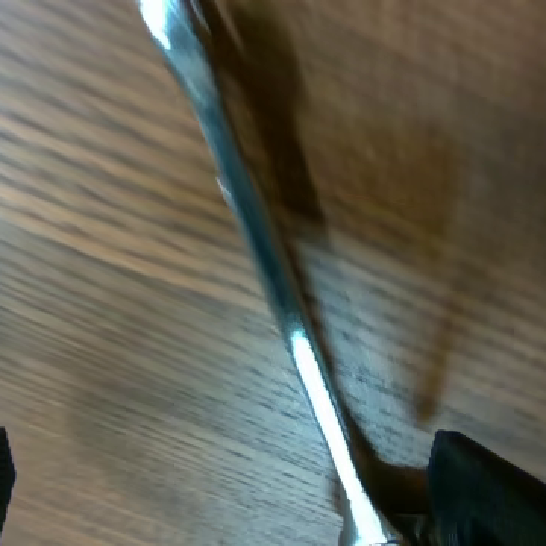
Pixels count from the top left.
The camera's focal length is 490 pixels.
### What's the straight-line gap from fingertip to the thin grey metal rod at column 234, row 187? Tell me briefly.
The thin grey metal rod at column 234, row 187 lies roughly 51 millimeters from the fingertips.

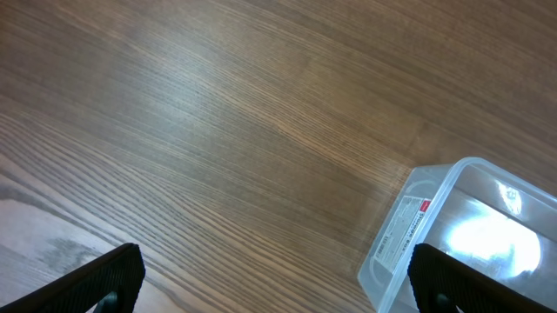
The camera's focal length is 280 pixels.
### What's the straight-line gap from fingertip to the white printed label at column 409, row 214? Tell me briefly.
The white printed label at column 409, row 214 lies roughly 247 millimeters from the fingertips.

